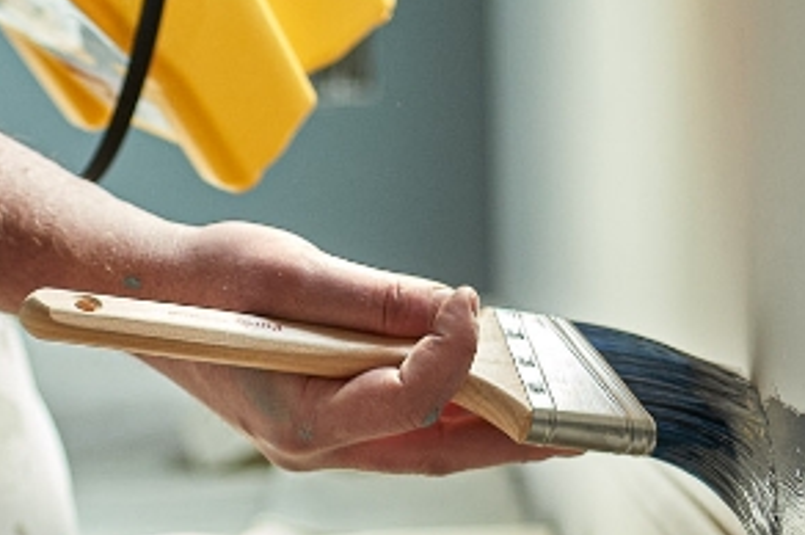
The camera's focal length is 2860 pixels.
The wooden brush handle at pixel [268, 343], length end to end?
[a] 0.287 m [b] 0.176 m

b

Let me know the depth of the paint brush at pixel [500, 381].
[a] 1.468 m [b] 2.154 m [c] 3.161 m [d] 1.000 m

d

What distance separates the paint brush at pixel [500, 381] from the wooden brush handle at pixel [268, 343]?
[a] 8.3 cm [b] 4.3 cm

a

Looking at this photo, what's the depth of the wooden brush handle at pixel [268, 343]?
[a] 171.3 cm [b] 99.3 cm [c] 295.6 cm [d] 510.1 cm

b

